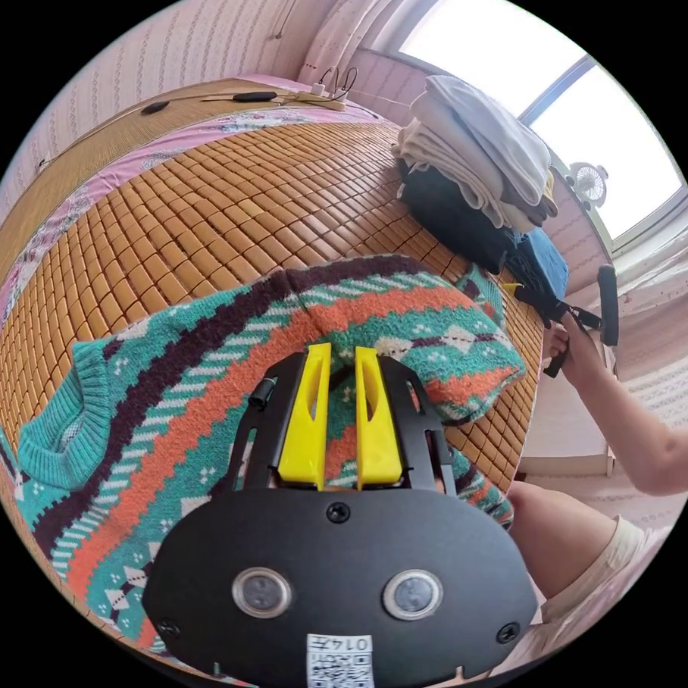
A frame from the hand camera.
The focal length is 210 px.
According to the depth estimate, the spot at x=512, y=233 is 369 millimetres from the camera.
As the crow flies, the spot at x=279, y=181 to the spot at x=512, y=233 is 523 millimetres.
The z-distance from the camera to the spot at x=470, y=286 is 374 millimetres.
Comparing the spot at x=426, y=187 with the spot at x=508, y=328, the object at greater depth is the spot at x=508, y=328.
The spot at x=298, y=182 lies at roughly 336 millimetres from the camera.
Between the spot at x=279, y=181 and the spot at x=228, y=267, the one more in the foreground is the spot at x=228, y=267.
